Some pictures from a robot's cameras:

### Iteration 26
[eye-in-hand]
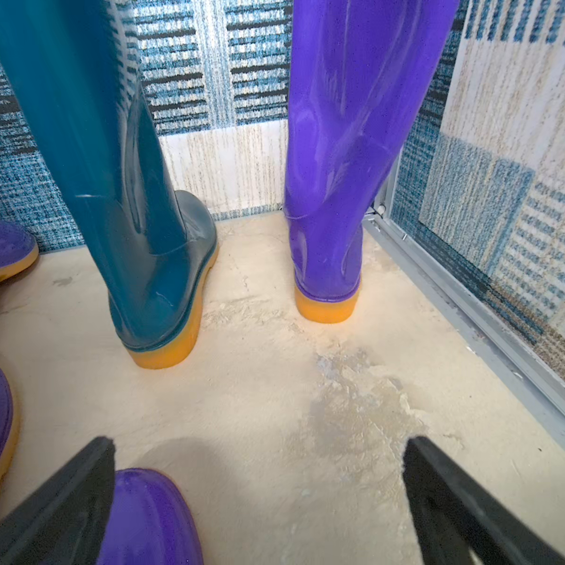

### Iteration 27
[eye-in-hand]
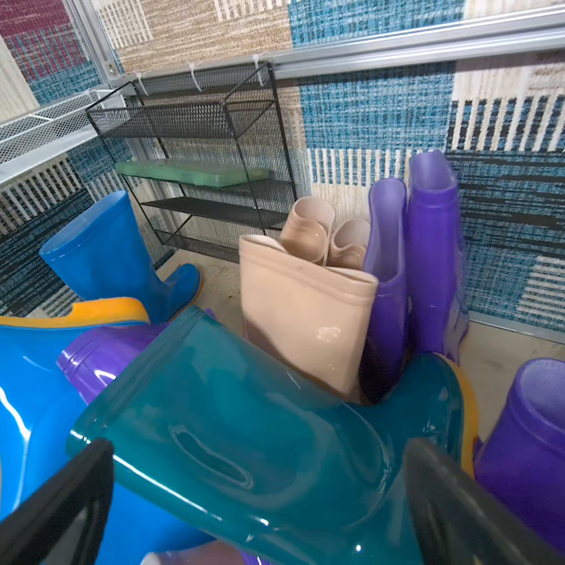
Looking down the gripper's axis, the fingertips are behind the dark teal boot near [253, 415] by 10.9 cm.
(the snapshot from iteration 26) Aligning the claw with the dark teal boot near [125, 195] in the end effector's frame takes 7.9 cm left and 4.7 cm up.
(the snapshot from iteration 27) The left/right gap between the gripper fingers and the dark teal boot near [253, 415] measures 0.6 cm left.
